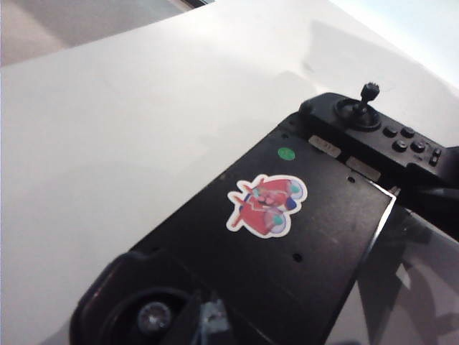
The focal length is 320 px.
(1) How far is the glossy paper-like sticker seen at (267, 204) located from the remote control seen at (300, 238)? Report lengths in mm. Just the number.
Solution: 22
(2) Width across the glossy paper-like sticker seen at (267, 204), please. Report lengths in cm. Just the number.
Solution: 3.4
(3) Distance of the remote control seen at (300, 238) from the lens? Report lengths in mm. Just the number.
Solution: 152
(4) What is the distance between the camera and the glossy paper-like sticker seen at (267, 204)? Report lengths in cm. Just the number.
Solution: 16.0
